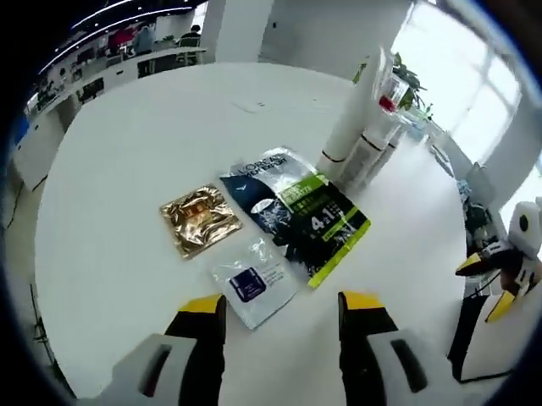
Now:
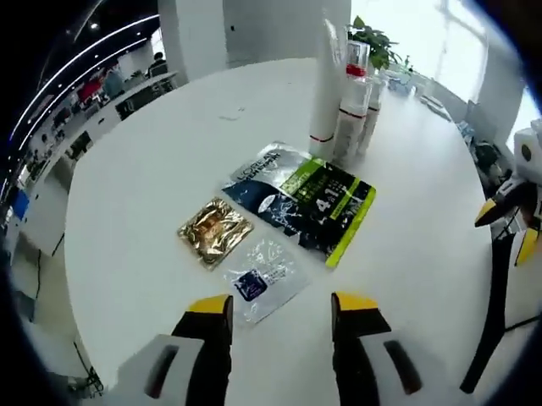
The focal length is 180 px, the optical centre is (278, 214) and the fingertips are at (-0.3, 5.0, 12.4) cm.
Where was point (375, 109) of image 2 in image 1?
[393, 146]
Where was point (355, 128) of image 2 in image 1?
[370, 159]
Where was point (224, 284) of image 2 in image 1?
[200, 278]
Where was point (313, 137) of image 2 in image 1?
[325, 154]
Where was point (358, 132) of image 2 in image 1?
[371, 163]
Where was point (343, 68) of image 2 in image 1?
[378, 98]
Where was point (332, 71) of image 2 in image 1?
[368, 98]
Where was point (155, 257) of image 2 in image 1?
[131, 228]
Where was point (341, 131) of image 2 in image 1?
[356, 157]
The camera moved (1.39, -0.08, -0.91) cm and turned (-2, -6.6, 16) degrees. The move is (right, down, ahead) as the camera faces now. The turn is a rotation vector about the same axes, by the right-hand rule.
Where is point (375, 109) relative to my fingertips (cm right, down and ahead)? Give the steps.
Match in image 1: (393, 146)
Lens distortion: too large to triangulate
Depth ≈ 17.6 cm
Right of the camera ≈ 12.4 cm
Down from the camera ≈ -13.4 cm
Offset = (right, down, depth) - fingertips = (12.4, -13.4, 17.6) - (-0.3, 5.0, 12.4) = (12.7, -18.4, 5.2) cm
If I closed now, would that point be between the fingertips? no
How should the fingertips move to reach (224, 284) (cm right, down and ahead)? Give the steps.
Match in image 1: (200, 278)
Lens distortion: too large to triangulate
Depth ≈ 14.4 cm
Right of the camera ≈ -4.8 cm
Down from the camera ≈ 6.2 cm
Offset = (right, down, depth) - fingertips = (-4.8, 6.2, 14.4) - (-0.3, 5.0, 12.4) = (-4.5, 1.2, 2.0) cm
If I closed now, would that point be between the fingertips? no
